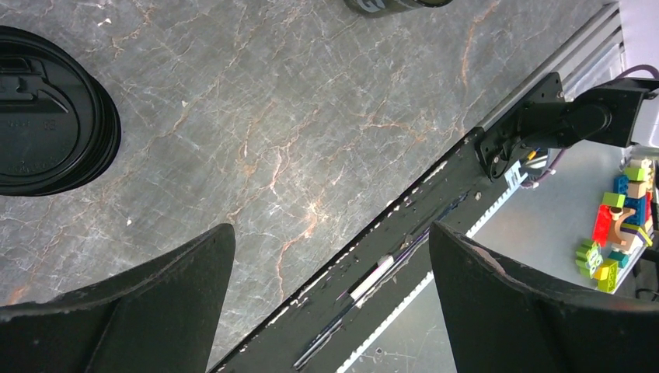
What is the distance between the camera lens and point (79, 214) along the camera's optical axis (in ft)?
0.84

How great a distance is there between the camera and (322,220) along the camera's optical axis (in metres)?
0.36

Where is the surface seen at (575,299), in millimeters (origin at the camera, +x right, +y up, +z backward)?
(48, -22, -66)

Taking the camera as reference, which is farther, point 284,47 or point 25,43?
point 284,47

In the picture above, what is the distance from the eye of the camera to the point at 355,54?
0.34m

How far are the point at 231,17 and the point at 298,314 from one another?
11.69 inches

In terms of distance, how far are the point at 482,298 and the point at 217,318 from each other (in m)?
0.09

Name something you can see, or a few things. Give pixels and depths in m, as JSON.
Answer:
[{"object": "black rail", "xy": [404, 234], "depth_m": 0.420}]

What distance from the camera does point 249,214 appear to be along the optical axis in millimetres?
320

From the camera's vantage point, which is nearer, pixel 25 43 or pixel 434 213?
pixel 25 43

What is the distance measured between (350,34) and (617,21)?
1.804 ft

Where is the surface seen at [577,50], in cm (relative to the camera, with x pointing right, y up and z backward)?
(39.0, 22.1, -53.4)

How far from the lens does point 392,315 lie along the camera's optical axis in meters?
0.43

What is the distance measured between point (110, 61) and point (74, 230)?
13.1cm

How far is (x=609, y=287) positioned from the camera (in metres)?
0.68

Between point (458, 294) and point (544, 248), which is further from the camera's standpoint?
point (544, 248)

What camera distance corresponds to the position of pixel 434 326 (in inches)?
18.69

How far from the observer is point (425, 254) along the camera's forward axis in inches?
17.33
